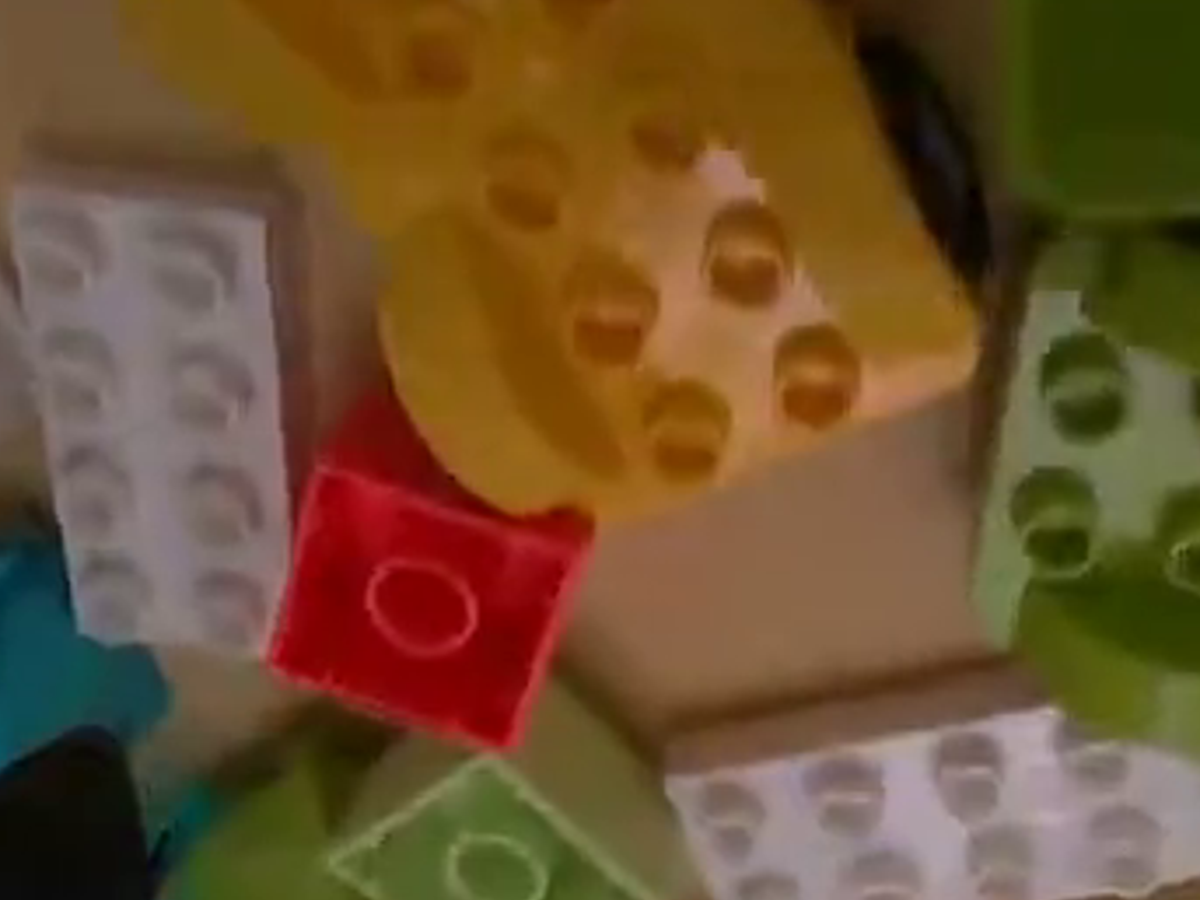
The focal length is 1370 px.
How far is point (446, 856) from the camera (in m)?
0.176
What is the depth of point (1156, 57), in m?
0.119
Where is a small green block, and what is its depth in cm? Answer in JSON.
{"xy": [498, 870], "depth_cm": 17.6}
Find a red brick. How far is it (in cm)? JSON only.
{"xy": [425, 600], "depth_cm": 16.0}
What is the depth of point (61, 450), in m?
0.171
